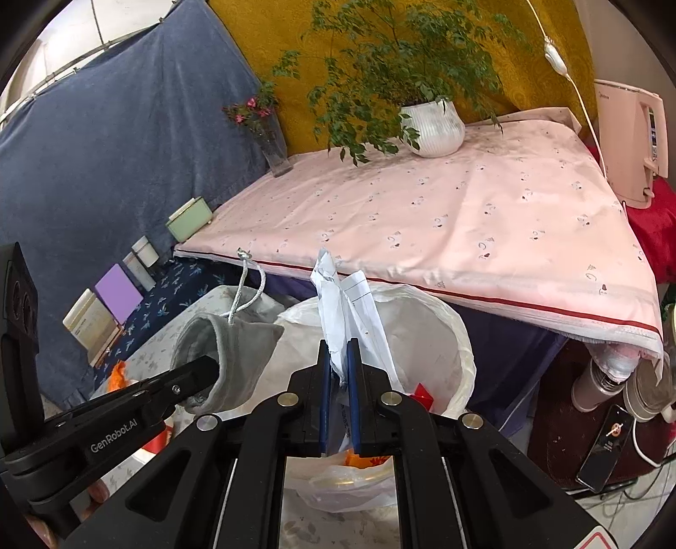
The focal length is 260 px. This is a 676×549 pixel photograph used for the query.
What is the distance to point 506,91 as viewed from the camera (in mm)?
451

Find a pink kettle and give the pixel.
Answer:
[634,139]

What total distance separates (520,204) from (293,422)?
385mm

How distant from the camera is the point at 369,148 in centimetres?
82.4

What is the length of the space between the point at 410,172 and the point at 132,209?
1086 millimetres

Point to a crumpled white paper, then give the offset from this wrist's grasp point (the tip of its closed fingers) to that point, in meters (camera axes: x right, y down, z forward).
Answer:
(342, 304), offset (0.000, -0.026, -0.001)

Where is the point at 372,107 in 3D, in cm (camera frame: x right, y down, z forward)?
(7.8, -41.8, 51.8)

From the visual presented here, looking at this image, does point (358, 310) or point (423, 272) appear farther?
point (423, 272)

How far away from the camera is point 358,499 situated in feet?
0.596

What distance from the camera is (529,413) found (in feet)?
1.308

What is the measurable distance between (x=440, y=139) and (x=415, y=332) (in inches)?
17.06

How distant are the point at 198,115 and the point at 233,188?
0.422m

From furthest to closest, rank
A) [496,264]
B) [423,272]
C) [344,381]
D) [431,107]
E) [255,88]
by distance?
[255,88] > [431,107] > [423,272] > [496,264] > [344,381]

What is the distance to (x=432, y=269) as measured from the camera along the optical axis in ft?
0.894

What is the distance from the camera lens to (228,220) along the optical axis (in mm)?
859

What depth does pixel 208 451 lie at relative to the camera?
0.053m

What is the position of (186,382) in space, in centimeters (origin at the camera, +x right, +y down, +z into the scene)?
(-8.5, 5.5, 12.0)

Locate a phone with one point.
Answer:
[604, 444]

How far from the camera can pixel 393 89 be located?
50.2 cm

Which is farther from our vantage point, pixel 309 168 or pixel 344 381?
pixel 309 168
